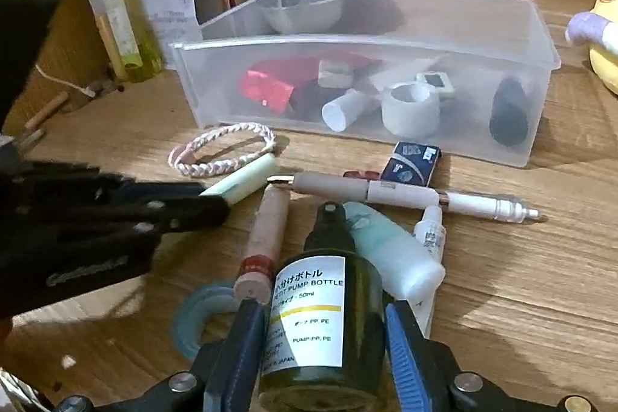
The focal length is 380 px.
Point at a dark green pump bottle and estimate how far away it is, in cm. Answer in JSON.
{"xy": [323, 357], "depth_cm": 9.8}
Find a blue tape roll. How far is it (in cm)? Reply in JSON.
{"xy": [212, 300], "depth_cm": 15.3}
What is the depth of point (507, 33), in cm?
27.3
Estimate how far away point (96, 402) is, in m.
0.14
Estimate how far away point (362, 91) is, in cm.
21.7
